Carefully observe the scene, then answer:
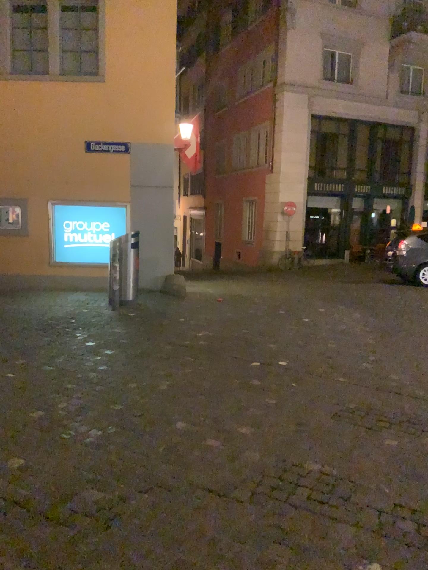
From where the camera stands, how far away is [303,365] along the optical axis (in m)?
4.75

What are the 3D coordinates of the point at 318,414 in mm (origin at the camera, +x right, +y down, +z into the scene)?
(800, 1027, 3588)

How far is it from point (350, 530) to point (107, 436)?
1668 millimetres

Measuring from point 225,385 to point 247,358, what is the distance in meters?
0.81

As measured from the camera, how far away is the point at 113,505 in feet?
8.06

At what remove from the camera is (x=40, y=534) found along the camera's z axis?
7.33 ft

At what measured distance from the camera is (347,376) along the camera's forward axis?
4.42 metres

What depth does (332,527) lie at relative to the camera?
2.29 metres

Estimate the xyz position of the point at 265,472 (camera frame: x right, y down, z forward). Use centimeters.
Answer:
(31, 113, 278)

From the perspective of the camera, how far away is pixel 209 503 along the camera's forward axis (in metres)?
2.48

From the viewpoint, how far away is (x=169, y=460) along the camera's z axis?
9.50 feet

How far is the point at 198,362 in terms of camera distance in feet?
15.9

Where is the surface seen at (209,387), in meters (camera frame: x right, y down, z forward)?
(-0.03, 0.95, 4.14)

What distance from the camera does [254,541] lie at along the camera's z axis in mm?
2197

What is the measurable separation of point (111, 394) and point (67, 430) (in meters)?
0.69

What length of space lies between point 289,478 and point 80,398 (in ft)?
6.26
